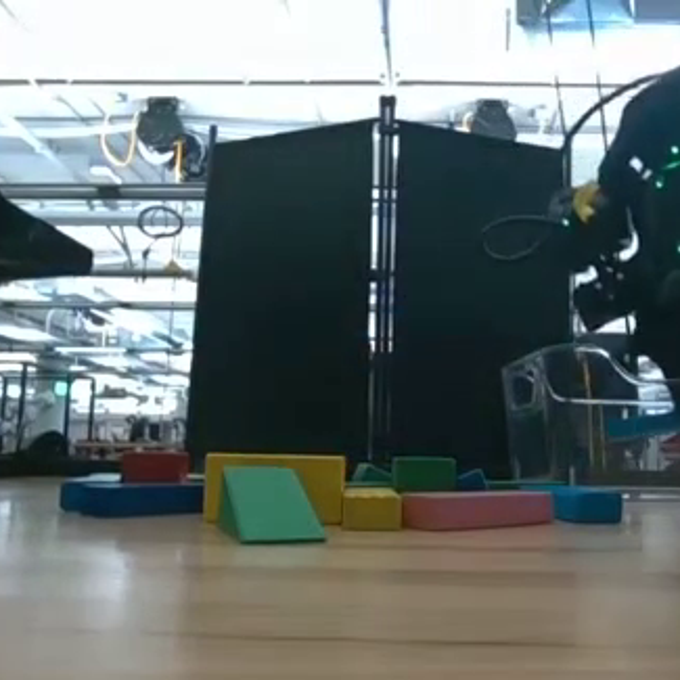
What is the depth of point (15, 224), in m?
0.406
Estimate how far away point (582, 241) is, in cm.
59.9
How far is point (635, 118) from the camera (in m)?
0.558
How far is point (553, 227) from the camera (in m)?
0.609
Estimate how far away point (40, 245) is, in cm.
41.2
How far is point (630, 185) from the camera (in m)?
0.584
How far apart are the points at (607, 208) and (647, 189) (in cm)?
3.5
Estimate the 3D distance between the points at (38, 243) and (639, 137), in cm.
45.3
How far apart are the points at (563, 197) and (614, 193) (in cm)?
4.9
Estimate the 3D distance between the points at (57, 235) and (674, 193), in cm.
45.3
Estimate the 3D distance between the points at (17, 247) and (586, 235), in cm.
43.3
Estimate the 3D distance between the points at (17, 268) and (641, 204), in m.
0.467
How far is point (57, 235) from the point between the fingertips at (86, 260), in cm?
2.5
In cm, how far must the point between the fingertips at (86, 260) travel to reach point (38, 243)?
3.2
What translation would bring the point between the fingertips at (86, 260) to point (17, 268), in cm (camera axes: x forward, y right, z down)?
-0.7, -4.1, 0.6
